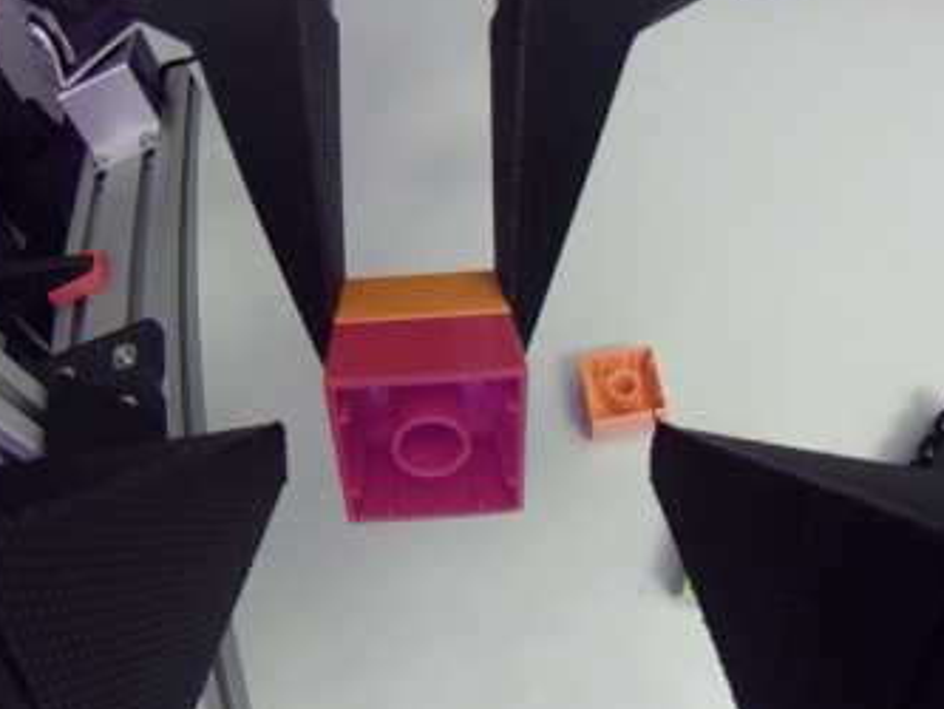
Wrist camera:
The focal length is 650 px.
**Question:** If a tape measure were stretched from the small orange brick at column 622, row 387 to the red brick at column 426, row 426, which way would it unroll in the image, right or left?
**Answer:** left

**Question:** Could the gripper sweep through the whole left half of the photo and hit the small orange brick at column 622, row 387?
**Answer:** no

